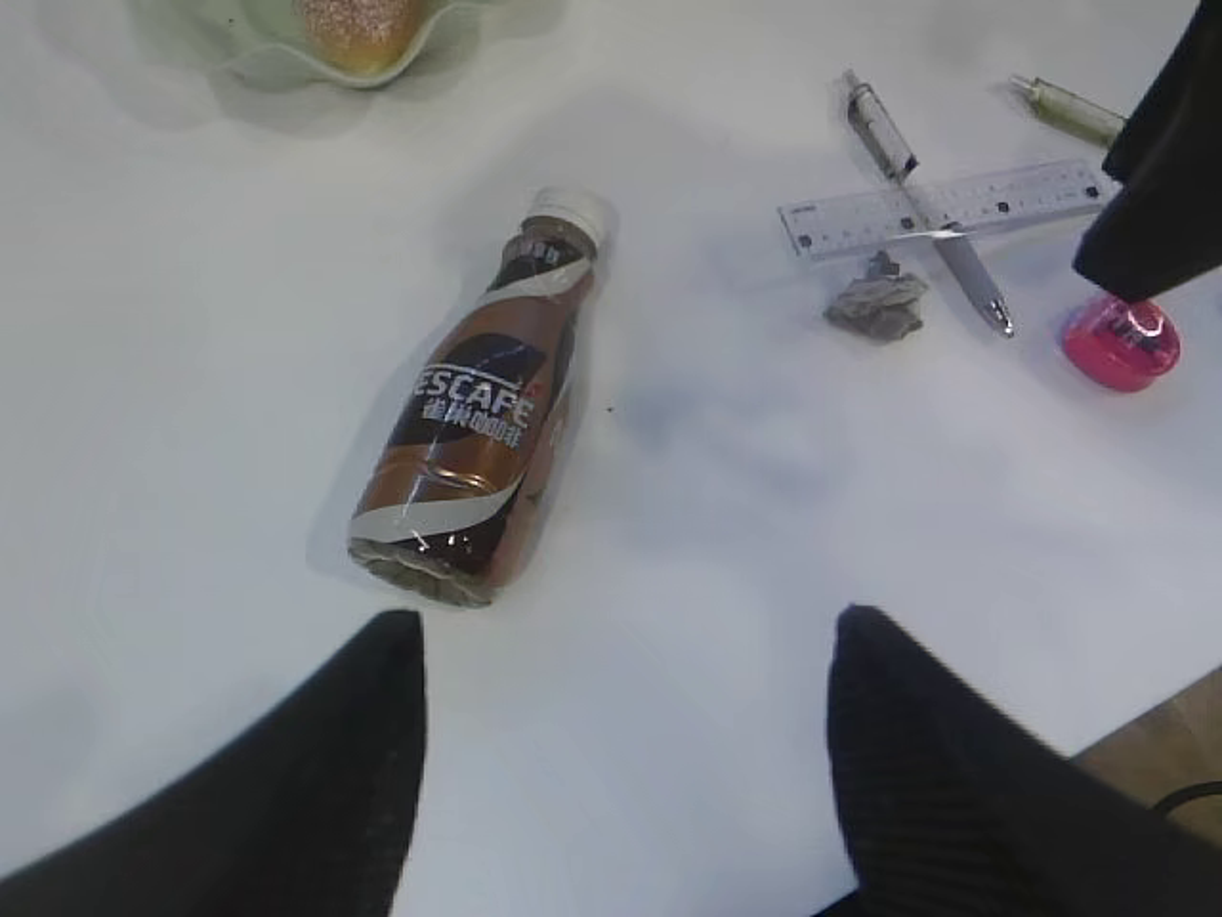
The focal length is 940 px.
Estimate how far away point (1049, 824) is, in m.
0.072
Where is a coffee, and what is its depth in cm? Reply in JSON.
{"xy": [474, 430], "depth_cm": 31.5}
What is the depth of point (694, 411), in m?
0.384
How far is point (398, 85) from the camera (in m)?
0.439
